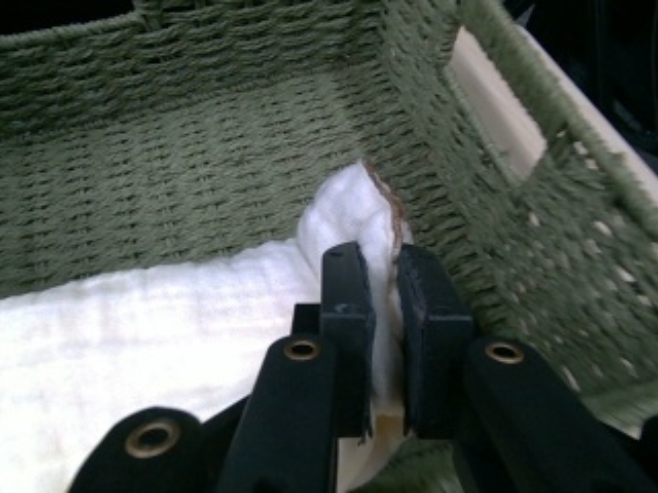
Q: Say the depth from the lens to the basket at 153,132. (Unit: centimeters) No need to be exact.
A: 29 cm
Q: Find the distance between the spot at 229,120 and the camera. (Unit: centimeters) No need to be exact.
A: 30 cm
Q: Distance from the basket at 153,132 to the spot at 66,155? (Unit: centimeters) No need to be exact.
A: 5 cm
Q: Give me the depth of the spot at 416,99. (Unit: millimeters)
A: 280 mm
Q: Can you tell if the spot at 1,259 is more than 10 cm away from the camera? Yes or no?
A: yes
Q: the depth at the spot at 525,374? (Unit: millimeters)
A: 63 mm
